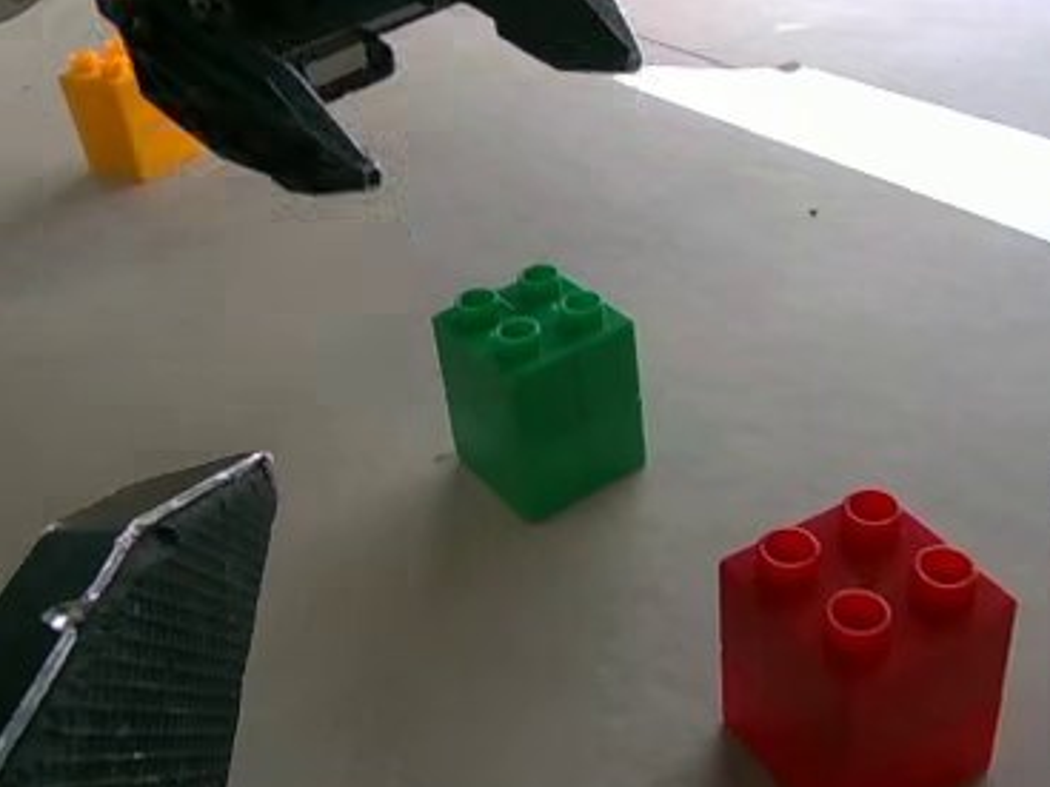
the green cube at pixel [537, 357] measured width (cm): 4.2
line length the red cube at pixel [865, 631] to the green cube at pixel [537, 357] (cm): 9.7
